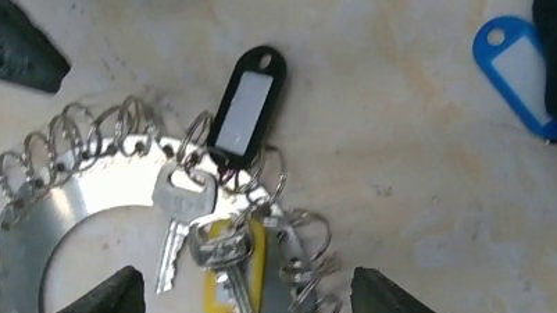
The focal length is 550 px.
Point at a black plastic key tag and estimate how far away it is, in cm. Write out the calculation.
Location: (252, 96)
Edges: (224, 169), (270, 47)
Size in pixels = sqrt((270 - 224)^2 + (169 - 47)^2) = 130 px
True size ≈ 4.8 cm
Depth = focal length * true size / size in pixels = 550 * 4.8 / 130 = 20.3 cm
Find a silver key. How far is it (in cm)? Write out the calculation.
Location: (184, 206)
Edges: (157, 291), (186, 189)
Size in pixels = sqrt((186 - 157)^2 + (291 - 189)^2) = 106 px
True size ≈ 4.3 cm
Depth = focal length * true size / size in pixels = 550 * 4.3 / 106 = 22.3 cm
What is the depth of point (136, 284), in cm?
13.5
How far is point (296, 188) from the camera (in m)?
0.21
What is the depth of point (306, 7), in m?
0.20
